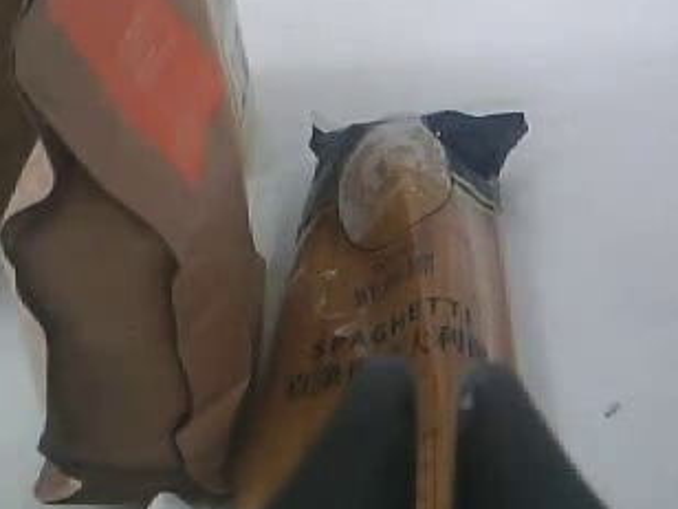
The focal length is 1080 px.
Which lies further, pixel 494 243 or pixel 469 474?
pixel 494 243

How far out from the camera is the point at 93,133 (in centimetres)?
28.2

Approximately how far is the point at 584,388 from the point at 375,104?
215 mm

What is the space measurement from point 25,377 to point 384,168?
0.489 feet

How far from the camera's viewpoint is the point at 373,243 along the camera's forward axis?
38.9 centimetres

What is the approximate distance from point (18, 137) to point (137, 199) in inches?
6.73

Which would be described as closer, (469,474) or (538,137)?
(469,474)

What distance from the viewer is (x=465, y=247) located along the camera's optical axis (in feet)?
1.245

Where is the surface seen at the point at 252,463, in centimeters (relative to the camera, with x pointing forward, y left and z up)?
(34.3, 2.6, -6.3)

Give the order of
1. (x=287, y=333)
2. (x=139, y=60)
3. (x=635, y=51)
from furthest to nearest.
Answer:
1. (x=635, y=51)
2. (x=287, y=333)
3. (x=139, y=60)

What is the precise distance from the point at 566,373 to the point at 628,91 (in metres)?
0.191

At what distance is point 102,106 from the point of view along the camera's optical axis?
0.287 m

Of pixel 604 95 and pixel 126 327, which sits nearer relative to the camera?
pixel 126 327

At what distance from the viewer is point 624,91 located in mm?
503

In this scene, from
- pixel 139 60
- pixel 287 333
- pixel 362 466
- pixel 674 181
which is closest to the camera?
pixel 362 466

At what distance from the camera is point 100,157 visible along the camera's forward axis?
28.4 cm

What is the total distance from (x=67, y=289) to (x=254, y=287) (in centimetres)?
6.9

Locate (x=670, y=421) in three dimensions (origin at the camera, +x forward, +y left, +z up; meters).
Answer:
(0.341, -0.104, -0.053)

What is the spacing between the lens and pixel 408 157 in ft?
1.343

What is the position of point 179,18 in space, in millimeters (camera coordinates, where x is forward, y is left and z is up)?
(336, 49, 73)

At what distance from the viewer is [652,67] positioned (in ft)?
1.691

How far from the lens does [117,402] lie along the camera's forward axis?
0.326 metres

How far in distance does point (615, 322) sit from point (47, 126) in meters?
0.207
